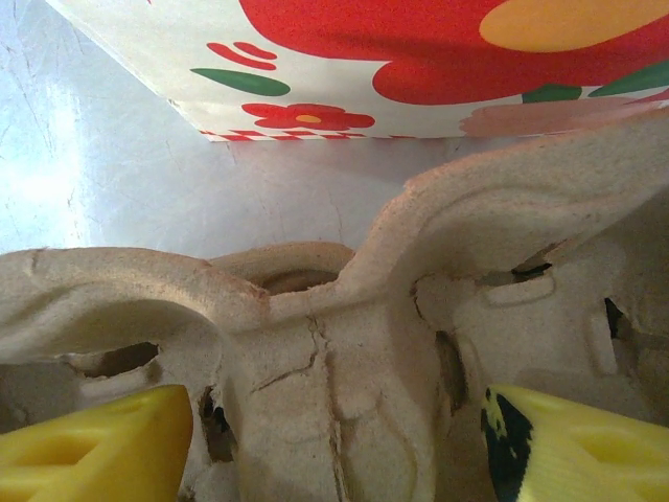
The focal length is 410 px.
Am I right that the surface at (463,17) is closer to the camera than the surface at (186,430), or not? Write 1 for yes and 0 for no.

1

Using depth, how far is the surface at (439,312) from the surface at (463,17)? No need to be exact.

Going straight from the surface at (439,312) to the surface at (463,17) covers 71 millimetres.

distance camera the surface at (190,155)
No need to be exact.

The distance between the lens and the surface at (190,155) is 194 millimetres.

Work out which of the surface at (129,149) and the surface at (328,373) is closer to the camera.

In this photo, of the surface at (129,149) and the surface at (328,373), the one closer to the camera is the surface at (328,373).

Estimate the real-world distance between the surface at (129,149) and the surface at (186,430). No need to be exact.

The 3D distance between the surface at (129,149) and the surface at (186,430) comes to 149 millimetres.

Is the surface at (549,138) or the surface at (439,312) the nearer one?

Of the surface at (549,138) and the surface at (439,312), the camera is closer to the surface at (549,138).

